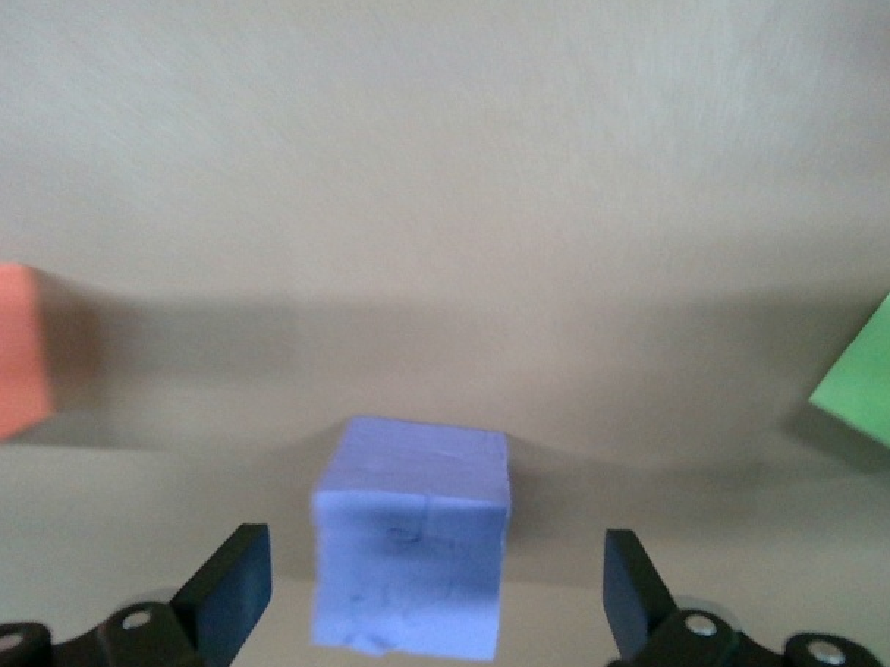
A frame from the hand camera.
[request] Splitting the image with a vertical line between the purple block at column 412, row 502 and the orange block at column 24, row 374, is the purple block at column 412, row 502 in the left or right part?
[reply] right
[request] If someone wants the gripper to touch the green block at column 881, row 387, which way, right or left, should they move it in the camera's view?
[reply] right
[request] Suppose the picture is drawn on a screen starting at its top row. Which shows up first, the green block at column 881, row 387 or the purple block at column 412, row 502?
[reply] the green block
[request] To drag the orange block at column 24, row 374 away from the green block at column 881, row 387, should I pull it rightward in the picture?
[reply] no
[request] Rotate this image 180 degrees: would the purple block at column 412, row 502 then appear lower than the green block at column 881, row 387?
[reply] no
